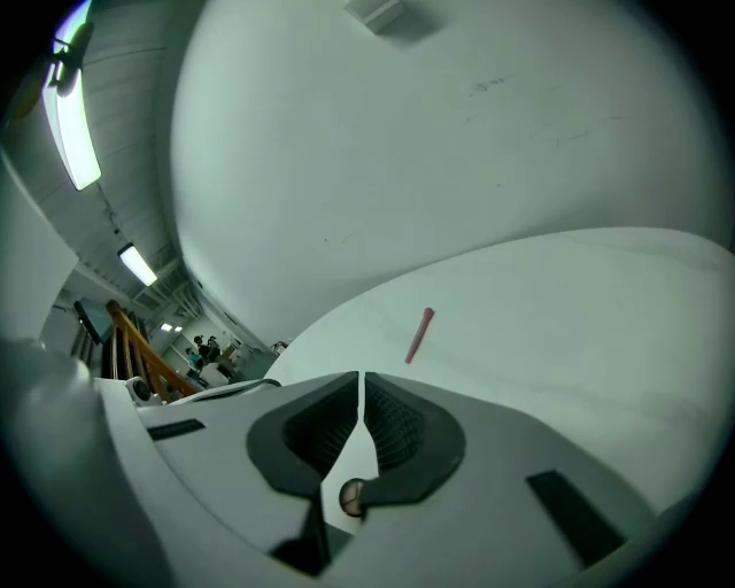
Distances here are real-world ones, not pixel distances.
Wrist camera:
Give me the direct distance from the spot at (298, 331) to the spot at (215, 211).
1027 millimetres

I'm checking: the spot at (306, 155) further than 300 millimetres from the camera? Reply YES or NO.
YES

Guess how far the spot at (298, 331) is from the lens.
1340 millimetres

